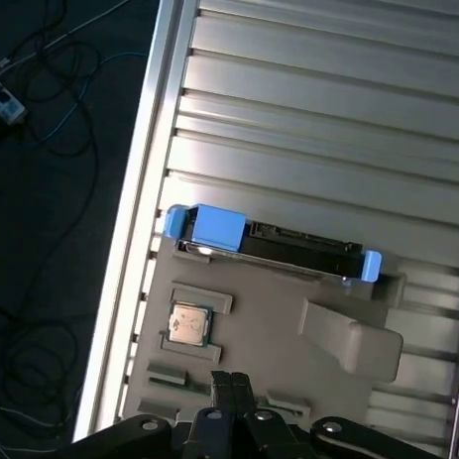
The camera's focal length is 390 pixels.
the processor chip at (189, 321) breadth (centimeters) = 4
measured depth of the processor chip at (189, 321) (centimeters) = 35
